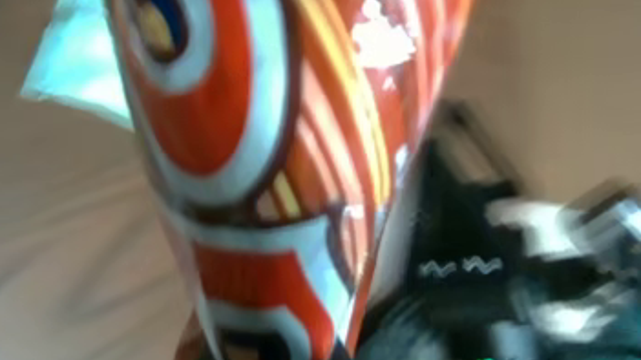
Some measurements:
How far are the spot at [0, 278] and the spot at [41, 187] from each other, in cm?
5.6 cm.
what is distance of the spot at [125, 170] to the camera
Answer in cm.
38.2 cm.
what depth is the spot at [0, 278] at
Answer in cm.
32.3 cm.
